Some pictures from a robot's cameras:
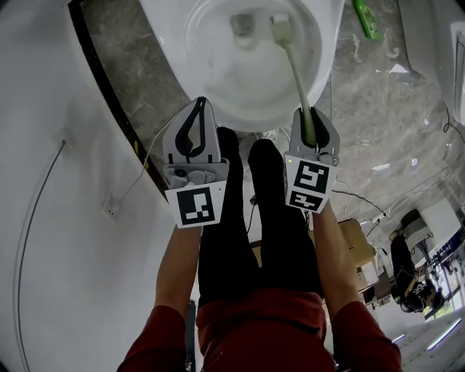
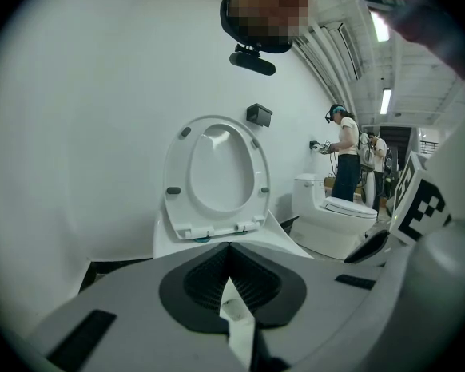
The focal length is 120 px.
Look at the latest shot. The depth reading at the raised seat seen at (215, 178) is 0.385 meters.
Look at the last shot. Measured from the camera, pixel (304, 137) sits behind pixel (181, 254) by 1.235 meters.
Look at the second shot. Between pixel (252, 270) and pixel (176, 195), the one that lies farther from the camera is pixel (176, 195).
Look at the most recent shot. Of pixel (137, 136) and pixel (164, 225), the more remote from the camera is pixel (137, 136).
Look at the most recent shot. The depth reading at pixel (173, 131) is 0.561 meters.
